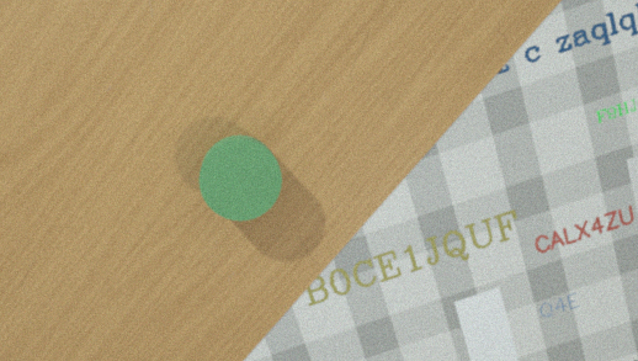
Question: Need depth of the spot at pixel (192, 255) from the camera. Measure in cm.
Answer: 32.2

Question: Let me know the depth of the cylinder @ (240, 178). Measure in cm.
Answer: 29.5

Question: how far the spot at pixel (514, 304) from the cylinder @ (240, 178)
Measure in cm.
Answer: 19.7

